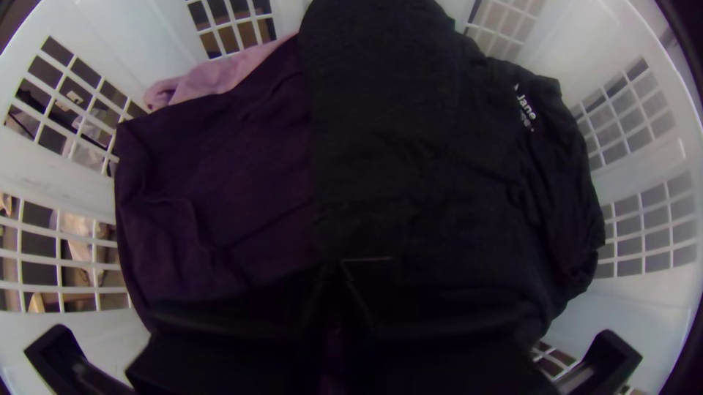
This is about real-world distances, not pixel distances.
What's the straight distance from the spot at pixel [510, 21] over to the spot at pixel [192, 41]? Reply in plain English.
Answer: From the spot at pixel [510, 21] to the spot at pixel [192, 41] it is 13.3 inches.
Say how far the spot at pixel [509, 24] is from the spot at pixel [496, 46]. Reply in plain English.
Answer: From the spot at pixel [509, 24] to the spot at pixel [496, 46] it is 1.5 inches.
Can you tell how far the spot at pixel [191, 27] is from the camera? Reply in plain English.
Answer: As far as I can tell, the spot at pixel [191, 27] is 6.7 inches from the camera.
